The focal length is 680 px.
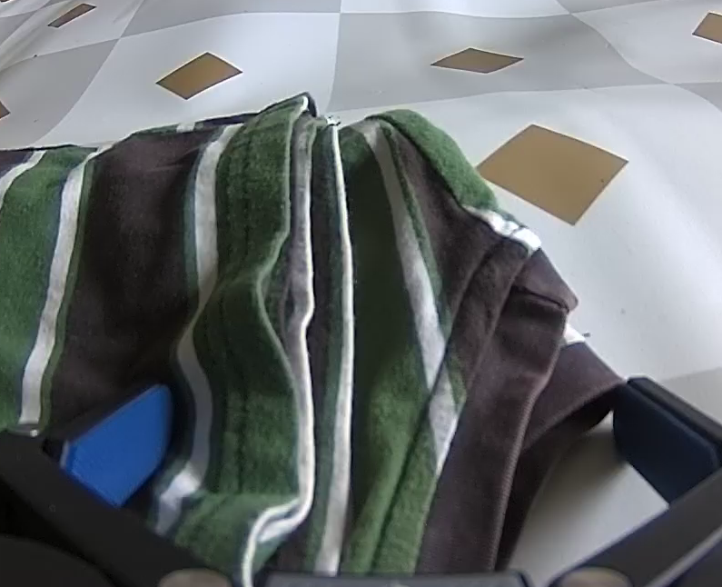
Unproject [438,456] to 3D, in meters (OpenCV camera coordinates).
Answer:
(0.015, 0.033, 0.133)

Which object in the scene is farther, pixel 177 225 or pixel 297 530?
pixel 177 225

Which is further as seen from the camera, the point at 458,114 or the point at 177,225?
the point at 458,114

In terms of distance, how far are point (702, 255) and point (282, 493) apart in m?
0.143

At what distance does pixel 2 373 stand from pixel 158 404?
6.0 centimetres

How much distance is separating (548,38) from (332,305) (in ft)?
1.105

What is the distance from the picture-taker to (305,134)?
0.182m

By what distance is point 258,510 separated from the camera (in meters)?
0.125

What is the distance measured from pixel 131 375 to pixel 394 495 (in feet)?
0.229

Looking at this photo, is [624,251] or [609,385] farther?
[624,251]

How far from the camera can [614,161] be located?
0.744 feet

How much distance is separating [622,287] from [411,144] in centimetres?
7.3

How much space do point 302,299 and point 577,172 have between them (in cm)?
12.2

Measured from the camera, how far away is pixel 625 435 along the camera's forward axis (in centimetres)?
13.8

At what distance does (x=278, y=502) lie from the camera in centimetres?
12.7

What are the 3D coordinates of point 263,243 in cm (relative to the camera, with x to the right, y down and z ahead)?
(-2.3, -1.2, 16.1)

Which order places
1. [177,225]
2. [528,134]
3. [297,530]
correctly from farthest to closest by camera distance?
[528,134], [177,225], [297,530]

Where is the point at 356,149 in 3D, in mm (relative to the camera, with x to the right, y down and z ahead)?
(-1, -39, 179)

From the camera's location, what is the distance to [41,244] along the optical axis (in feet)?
0.595

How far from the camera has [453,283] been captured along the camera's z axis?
0.517 feet

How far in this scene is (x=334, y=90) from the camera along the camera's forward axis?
1.210 ft

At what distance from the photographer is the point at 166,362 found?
15.4 cm

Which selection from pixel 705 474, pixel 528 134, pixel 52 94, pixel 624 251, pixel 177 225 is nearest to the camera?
pixel 705 474
